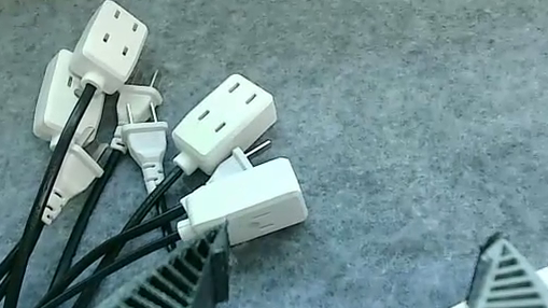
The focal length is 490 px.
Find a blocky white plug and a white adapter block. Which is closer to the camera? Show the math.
Blocky white plug: at (97, 69), depth ≈ 27.8 cm
White adapter block: at (257, 201), depth ≈ 21.2 cm
Depths: 21.2 < 27.8
Closer: white adapter block
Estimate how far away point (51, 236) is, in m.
0.27
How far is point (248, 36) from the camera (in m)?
0.32
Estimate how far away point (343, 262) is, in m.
0.23
